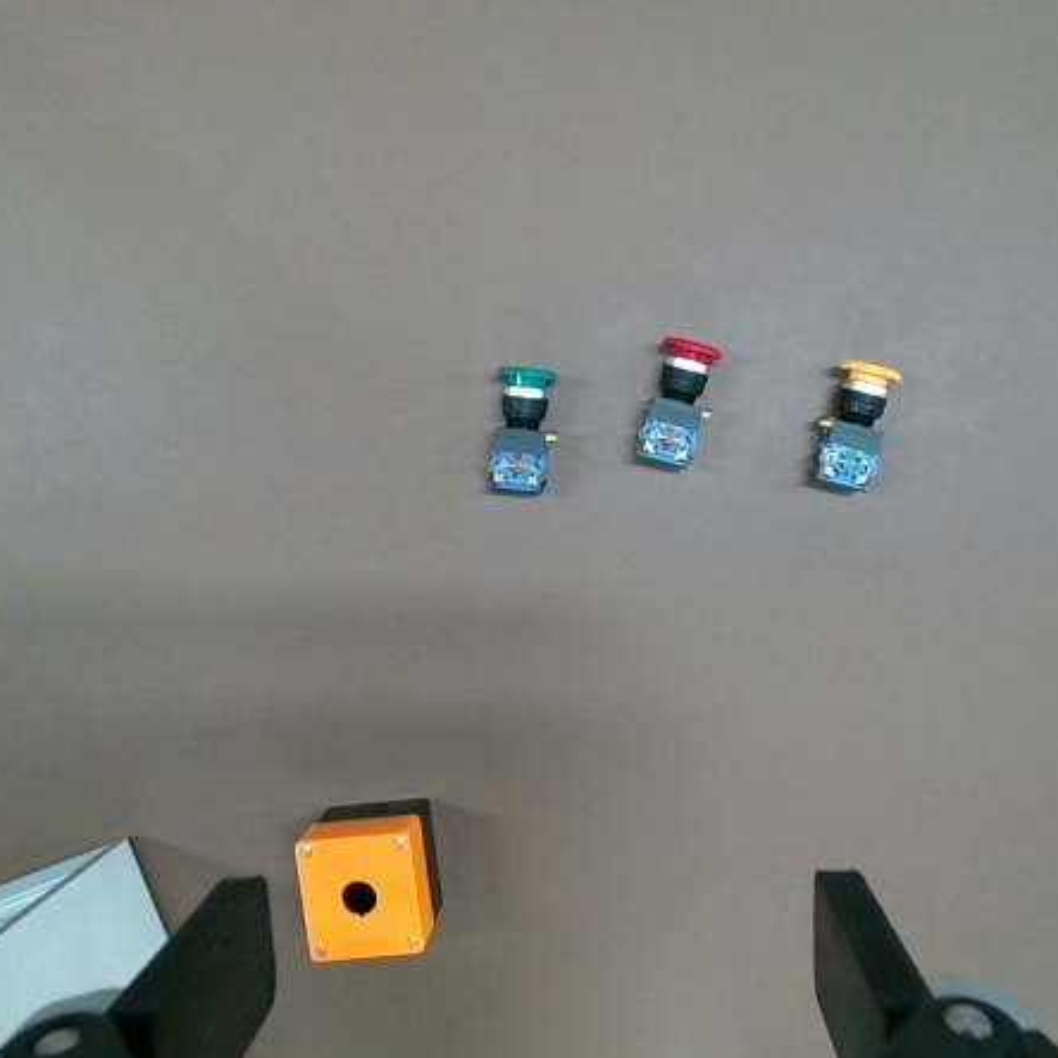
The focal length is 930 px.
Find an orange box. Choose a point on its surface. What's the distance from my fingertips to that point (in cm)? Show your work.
Where the fingertips would meet: pixel (543, 889), depth ≈ 16.4 cm
Orange box: pixel (368, 866), depth ≈ 56.8 cm
Forward = object depth - fingertip depth = 56.8 - 16.4 = 40.4 cm
Right of the fingertips ≈ -13.5 cm
Down from the fingertips ≈ 13.3 cm
Distance = √(forward² + right² + down²) = √(40.4² + (-13.5)² + 13.3²) = 44.6 cm
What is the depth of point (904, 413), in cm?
59.5
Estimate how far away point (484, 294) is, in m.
0.594
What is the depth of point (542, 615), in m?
0.612
